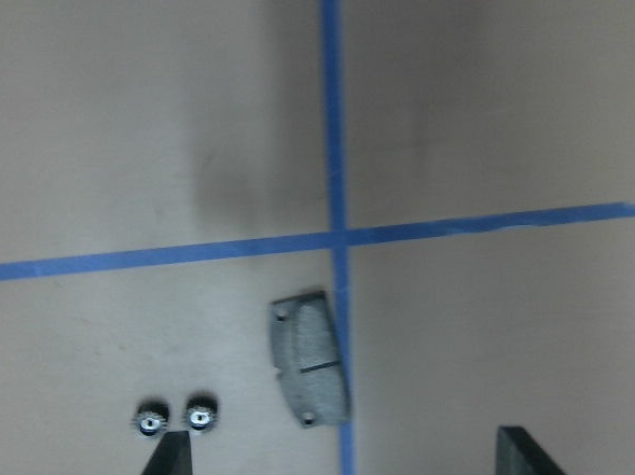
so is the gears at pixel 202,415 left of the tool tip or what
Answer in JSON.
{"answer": true}
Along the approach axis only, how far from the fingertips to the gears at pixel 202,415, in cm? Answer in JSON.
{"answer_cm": 14.9}
